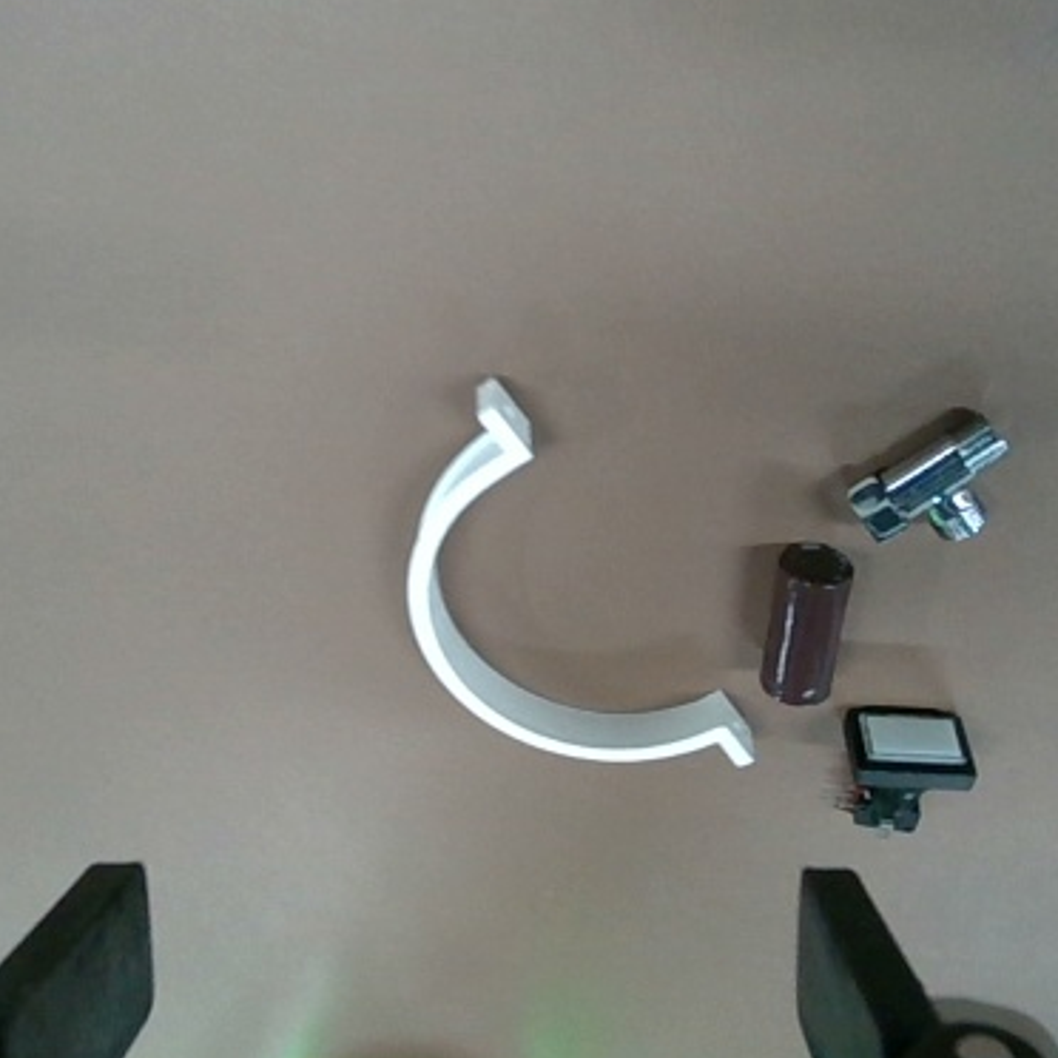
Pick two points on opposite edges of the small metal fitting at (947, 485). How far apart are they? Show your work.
True size ≈ 5.7 cm
Edges: (876, 538), (1004, 443)
Apparent size = sqrt((1004 - 876)^2 + (538 - 443)^2) = 159 px
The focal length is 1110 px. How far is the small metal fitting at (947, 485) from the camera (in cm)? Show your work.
Depth = focal length * true size / apparent size = 1110 * 5.7 / 159 = 39.8 cm
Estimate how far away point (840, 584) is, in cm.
42.3
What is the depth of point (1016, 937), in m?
0.555
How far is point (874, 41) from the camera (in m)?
0.348
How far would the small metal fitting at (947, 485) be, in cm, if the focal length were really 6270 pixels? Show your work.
Depth = focal length * true size / apparent size = 6270 * 5.7 / 159 = 224.8 cm
